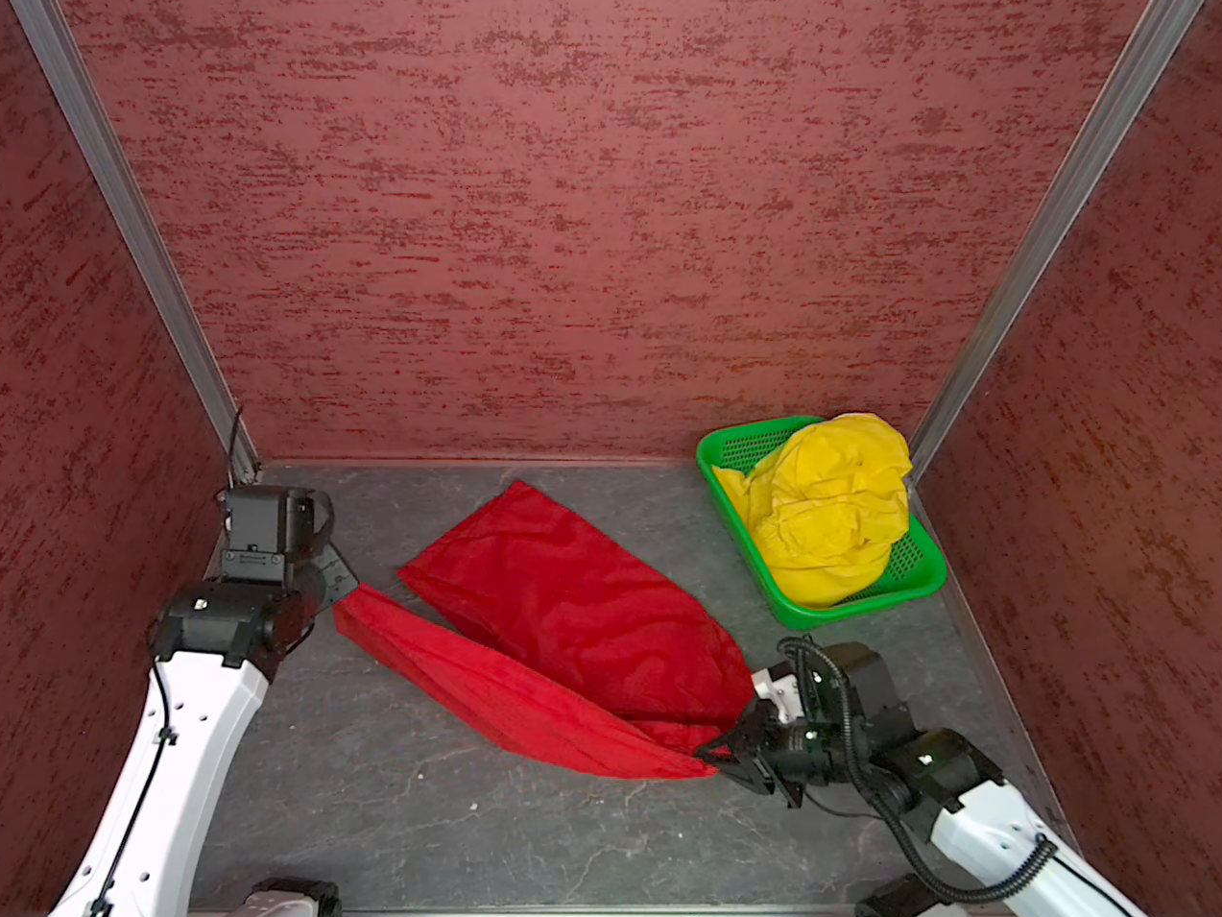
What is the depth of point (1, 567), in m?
0.712
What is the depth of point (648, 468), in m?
1.254
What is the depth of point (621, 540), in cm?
114.4
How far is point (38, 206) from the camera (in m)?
0.772
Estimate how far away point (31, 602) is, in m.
0.751
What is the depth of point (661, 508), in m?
1.183
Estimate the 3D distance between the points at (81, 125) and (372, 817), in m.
0.896
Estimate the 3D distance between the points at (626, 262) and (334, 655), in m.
0.690
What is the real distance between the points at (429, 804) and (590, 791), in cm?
20.1
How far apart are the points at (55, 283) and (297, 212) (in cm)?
29.8
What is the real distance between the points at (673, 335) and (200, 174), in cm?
67.8
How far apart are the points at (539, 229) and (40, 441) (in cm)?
64.7
